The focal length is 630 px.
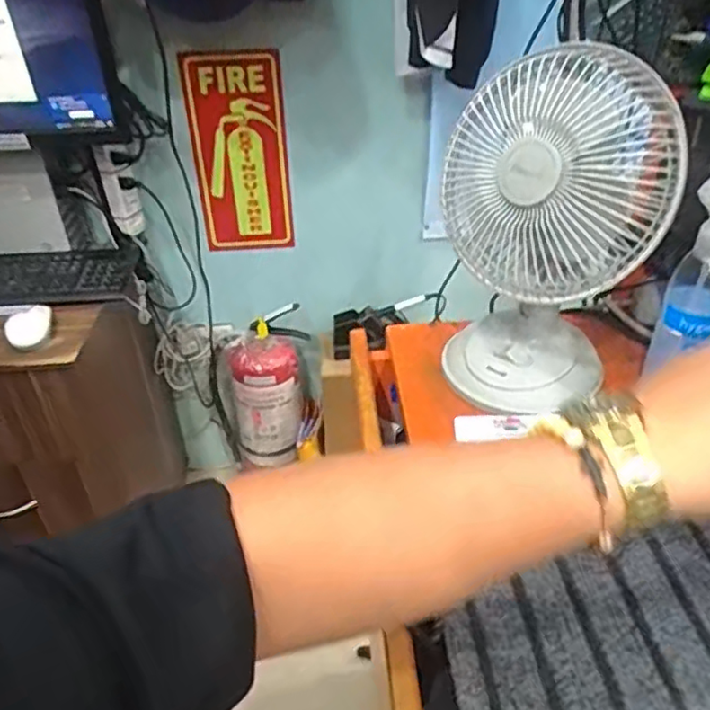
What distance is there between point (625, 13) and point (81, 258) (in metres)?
0.966

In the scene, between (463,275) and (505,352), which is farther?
(463,275)

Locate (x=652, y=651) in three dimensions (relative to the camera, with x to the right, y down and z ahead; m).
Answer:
(0.186, 0.185, 0.394)

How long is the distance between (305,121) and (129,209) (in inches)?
14.45

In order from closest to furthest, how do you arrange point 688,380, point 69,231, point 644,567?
point 688,380 < point 644,567 < point 69,231

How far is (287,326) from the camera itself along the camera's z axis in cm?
133.0

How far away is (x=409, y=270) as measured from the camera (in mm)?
1368

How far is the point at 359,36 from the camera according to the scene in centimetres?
107.4

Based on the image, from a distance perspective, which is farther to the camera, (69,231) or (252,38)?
(69,231)

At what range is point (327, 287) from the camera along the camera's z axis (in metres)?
1.387

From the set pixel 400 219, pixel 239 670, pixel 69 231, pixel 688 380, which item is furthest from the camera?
pixel 400 219

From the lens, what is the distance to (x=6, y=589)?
0.235m

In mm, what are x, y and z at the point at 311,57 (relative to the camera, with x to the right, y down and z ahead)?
(-75, -509, 1082)

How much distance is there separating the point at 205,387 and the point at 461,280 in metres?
0.623

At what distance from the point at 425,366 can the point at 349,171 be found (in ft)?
2.322

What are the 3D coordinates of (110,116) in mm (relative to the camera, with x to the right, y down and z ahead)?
(-393, -383, 1014)

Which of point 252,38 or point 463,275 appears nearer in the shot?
point 252,38

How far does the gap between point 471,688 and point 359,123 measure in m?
1.025

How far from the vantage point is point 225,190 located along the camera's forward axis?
3.983 ft

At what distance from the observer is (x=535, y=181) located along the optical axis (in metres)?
0.495

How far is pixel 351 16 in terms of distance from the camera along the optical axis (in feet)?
3.430

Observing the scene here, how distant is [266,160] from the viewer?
3.939 feet

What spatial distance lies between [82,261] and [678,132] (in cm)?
100.6
